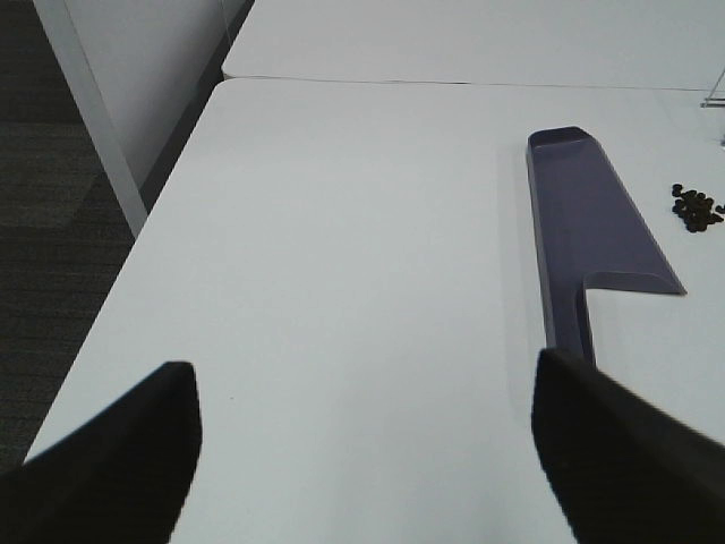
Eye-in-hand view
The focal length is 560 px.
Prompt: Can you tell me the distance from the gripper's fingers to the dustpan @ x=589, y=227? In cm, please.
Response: 43.9 centimetres

